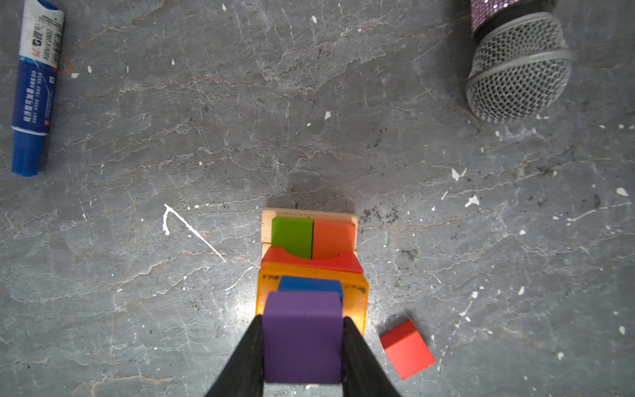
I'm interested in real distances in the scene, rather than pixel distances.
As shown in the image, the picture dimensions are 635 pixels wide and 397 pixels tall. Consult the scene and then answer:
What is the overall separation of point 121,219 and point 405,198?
244mm

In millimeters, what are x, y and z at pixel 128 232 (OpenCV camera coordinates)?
(-154, 28, 196)

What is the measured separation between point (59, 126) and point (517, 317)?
41.6 centimetres

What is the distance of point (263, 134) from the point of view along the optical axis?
18.3 centimetres

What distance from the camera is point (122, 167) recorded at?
0.629 feet

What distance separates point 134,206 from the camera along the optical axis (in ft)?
0.635

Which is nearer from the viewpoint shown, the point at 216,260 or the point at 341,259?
the point at 341,259

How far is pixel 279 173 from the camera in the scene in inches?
7.26

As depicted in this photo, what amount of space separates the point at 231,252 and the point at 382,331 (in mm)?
144

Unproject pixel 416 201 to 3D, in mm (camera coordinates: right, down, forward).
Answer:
(91, 3, 180)

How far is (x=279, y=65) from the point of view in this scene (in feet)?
0.583

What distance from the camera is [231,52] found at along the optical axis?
179 millimetres

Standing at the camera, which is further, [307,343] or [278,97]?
[278,97]

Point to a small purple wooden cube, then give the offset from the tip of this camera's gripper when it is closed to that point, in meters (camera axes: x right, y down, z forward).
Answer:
(302, 346), offset (0.000, 0.002, -0.010)

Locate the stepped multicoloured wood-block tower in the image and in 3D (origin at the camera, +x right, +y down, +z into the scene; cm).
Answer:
(292, 237), at (-0.8, 2.6, 15.8)

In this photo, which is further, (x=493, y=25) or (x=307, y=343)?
(x=493, y=25)

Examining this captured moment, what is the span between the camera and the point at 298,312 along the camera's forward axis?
0.280 ft

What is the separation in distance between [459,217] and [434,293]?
0.205ft

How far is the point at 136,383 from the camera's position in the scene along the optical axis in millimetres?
207
